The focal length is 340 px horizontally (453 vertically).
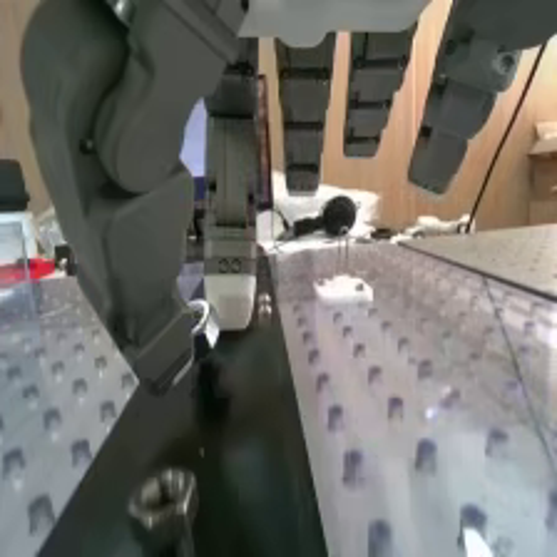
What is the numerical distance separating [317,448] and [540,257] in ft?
1.093

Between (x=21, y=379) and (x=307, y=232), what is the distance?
3.119ft

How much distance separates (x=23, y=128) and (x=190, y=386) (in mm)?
3280

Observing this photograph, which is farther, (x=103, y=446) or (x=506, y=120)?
(x=506, y=120)

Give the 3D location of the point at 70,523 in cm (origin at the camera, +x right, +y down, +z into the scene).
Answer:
(-5.6, 4.9, 9.0)

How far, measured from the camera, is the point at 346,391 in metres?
0.150

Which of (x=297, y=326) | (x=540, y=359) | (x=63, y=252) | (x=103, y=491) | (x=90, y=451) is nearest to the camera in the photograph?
(x=103, y=491)

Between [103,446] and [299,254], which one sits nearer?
[103,446]

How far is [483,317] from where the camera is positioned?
210mm

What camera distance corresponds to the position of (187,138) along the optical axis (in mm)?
1093

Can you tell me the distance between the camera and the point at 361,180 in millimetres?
2697

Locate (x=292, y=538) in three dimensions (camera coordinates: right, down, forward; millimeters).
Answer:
(2, 47, 81)

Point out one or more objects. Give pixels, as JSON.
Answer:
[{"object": "shiny metal nut", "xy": [202, 329]}]

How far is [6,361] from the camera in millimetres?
215

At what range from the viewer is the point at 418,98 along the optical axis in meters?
2.697

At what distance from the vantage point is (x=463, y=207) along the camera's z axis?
2848mm

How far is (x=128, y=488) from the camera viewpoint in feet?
0.325

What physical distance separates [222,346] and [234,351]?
0.033 ft
